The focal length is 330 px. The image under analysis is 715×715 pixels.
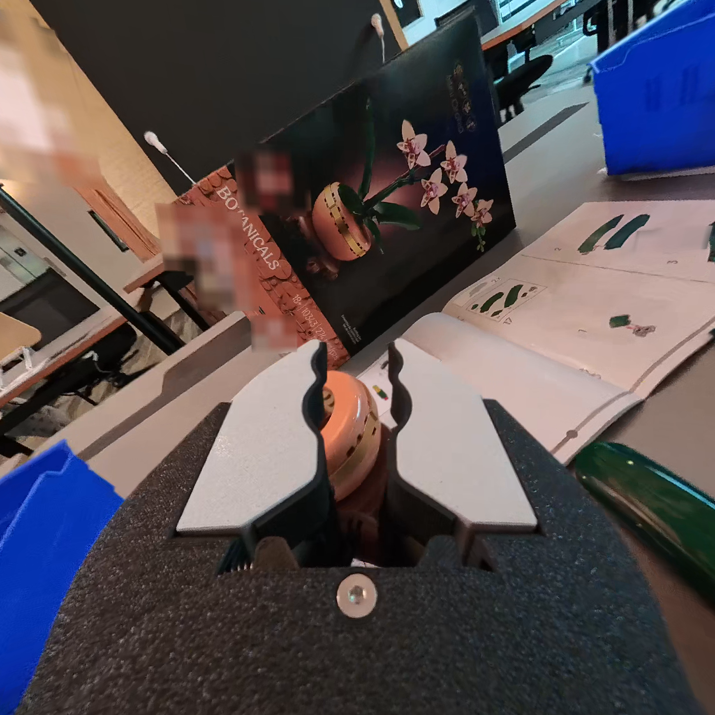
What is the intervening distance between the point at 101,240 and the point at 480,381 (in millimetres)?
4860

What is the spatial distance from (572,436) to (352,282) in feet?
0.687

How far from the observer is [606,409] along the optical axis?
0.575 feet

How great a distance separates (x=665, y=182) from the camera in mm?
306

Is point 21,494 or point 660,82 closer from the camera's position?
point 21,494

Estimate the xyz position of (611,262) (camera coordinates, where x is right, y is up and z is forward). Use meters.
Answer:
(0.201, 0.075, 0.264)

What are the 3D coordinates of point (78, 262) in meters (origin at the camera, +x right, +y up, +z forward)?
(-1.049, 0.358, 1.262)

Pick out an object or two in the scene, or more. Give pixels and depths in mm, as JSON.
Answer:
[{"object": "orange lego flower pot", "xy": [349, 432], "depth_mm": 159}, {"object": "instruction booklet", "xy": [603, 313], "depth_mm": 229}, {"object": "blue bin", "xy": [680, 99], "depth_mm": 267}]

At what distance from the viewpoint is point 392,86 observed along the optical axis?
0.859 feet

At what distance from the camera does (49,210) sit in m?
3.666

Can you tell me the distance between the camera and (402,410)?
9.9cm

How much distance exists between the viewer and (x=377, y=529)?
0.179 metres

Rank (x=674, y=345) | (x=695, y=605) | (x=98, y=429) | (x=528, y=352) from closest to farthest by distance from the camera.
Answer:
(x=695, y=605), (x=674, y=345), (x=528, y=352), (x=98, y=429)

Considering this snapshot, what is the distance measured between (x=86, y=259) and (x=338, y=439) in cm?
494.7

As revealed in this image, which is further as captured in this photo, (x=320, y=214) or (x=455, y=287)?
(x=455, y=287)

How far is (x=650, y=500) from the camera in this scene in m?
0.135

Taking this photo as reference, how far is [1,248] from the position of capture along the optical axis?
4350 mm

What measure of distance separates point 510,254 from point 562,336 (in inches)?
5.71
